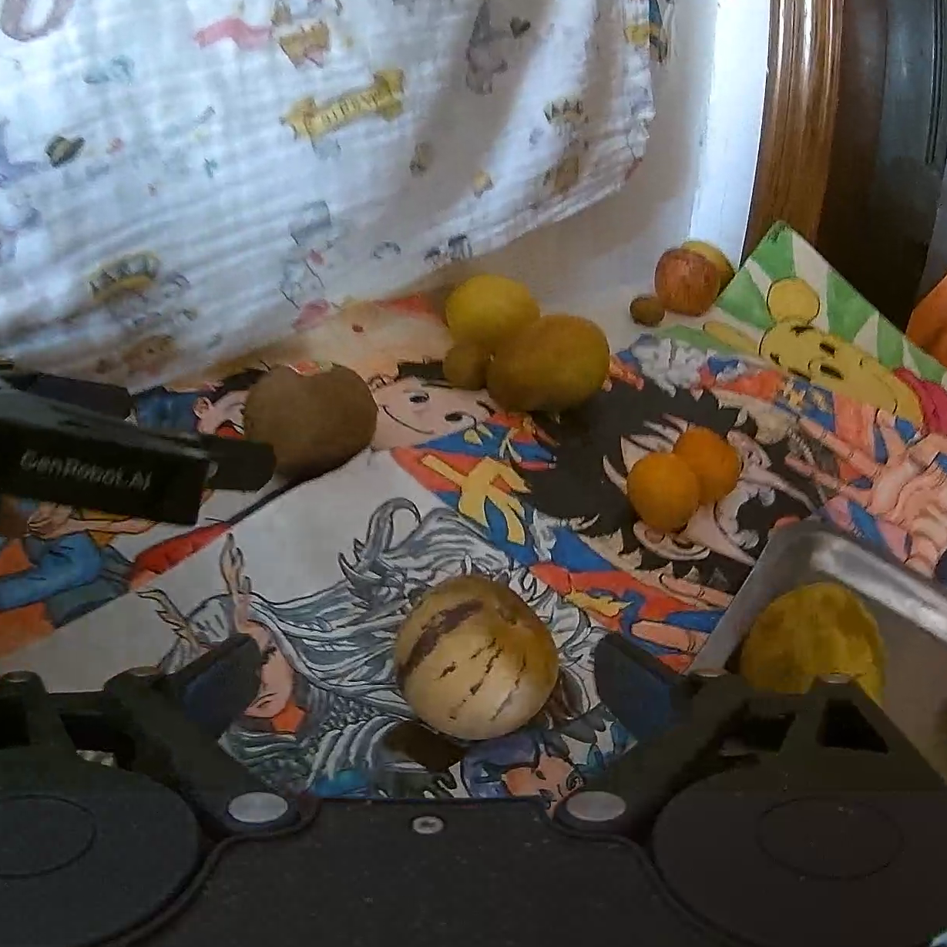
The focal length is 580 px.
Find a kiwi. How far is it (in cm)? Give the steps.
Pixel: (316, 421)
Edges: (244, 424), (377, 420)
Apparent span = √((377 - 244)² + (424 - 420)²) = 133 px
Physical span ≈ 6.1 cm
Depth = focal length · physical span / apparent span = 580 · 6.1 / 133 = 26.6 cm
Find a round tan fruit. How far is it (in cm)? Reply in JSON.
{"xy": [475, 654], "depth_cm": 14.6}
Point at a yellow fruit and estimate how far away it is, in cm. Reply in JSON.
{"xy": [491, 307], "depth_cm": 35.0}
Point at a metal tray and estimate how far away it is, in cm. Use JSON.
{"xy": [808, 550], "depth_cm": 22.4}
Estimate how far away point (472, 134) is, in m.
0.315
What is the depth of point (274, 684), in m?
0.179
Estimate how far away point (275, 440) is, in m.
0.246
